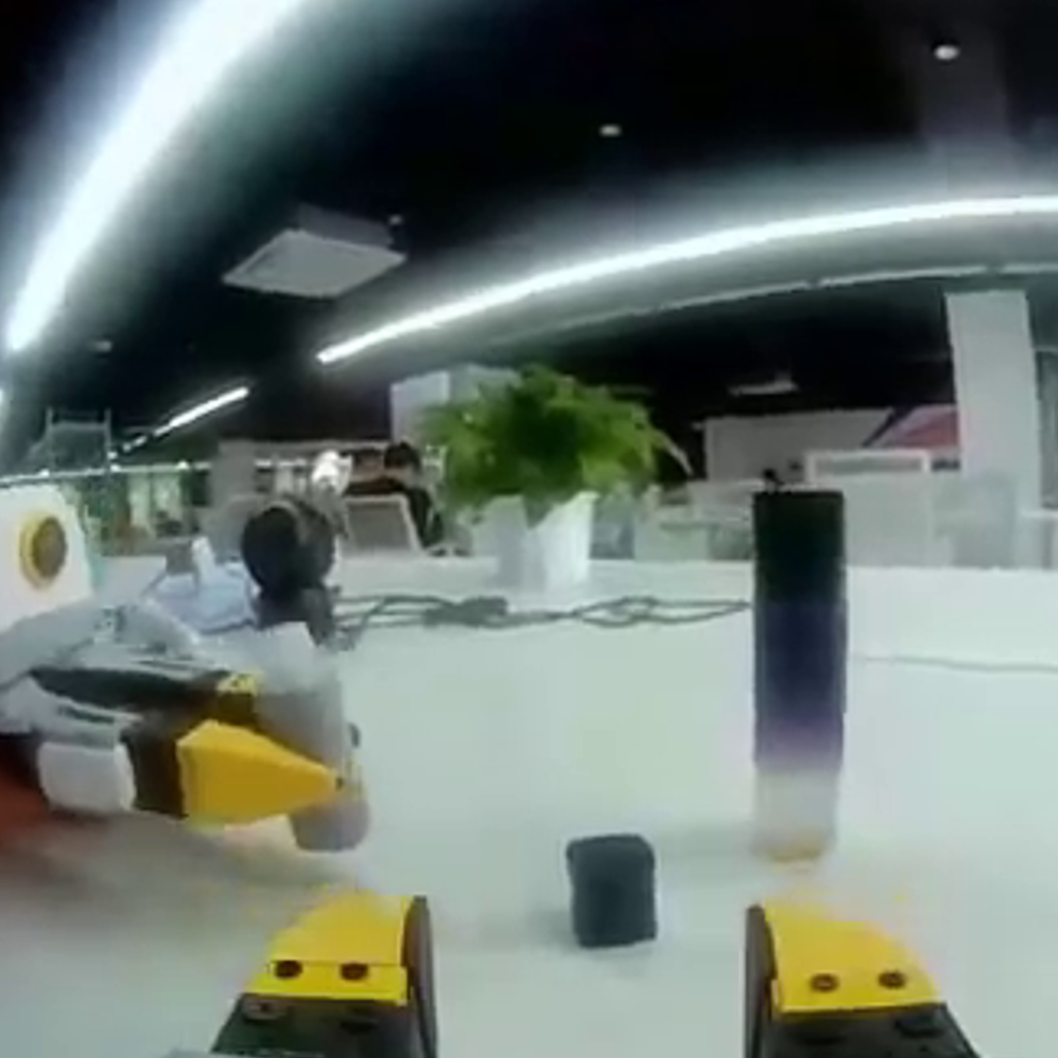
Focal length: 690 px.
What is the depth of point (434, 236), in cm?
355.5
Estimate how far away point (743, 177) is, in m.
3.084
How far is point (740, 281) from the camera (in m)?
4.111
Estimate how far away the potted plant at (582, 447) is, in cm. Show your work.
True size ~ 27.2 cm
Opposite edges: (479, 513), (644, 408)
Size in the image = sqrt((644 - 479)**2 + (513 - 408)**2) = 196 px
Distance = focal length * true size / size in the image = 690 * 27.2 / 196 = 95.8 cm
